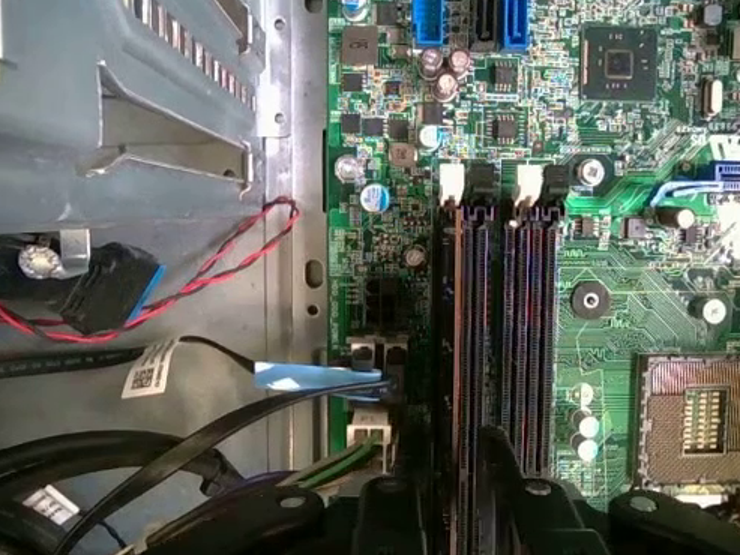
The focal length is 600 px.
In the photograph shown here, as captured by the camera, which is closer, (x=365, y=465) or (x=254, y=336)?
(x=365, y=465)

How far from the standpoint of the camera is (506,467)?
133 millimetres

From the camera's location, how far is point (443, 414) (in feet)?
0.56

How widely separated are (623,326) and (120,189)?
150mm

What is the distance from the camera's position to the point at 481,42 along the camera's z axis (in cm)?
16.2

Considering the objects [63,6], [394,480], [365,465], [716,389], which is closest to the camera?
[63,6]

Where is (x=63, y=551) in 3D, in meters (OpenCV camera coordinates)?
(-0.074, 0.066, 0.149)

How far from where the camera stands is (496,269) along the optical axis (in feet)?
0.56

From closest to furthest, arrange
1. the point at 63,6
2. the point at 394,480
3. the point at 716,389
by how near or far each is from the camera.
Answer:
the point at 63,6 < the point at 394,480 < the point at 716,389

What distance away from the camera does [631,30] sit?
16.8 cm

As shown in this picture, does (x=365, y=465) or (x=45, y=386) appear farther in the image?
(x=45, y=386)

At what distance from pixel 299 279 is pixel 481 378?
0.06 metres

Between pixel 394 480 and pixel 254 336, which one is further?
pixel 254 336

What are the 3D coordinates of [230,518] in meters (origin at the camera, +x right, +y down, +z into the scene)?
(-0.023, 0.039, 0.099)

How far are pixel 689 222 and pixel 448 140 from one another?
0.240ft

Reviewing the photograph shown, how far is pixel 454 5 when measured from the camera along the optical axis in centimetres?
16.6

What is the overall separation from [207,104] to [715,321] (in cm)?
15.6

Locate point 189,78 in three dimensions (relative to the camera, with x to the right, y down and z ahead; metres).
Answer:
(-0.033, -0.036, 0.108)

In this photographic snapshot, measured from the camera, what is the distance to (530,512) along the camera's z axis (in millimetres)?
104

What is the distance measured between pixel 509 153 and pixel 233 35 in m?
0.08

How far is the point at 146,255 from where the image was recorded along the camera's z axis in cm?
15.5

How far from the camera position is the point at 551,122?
17.1 centimetres
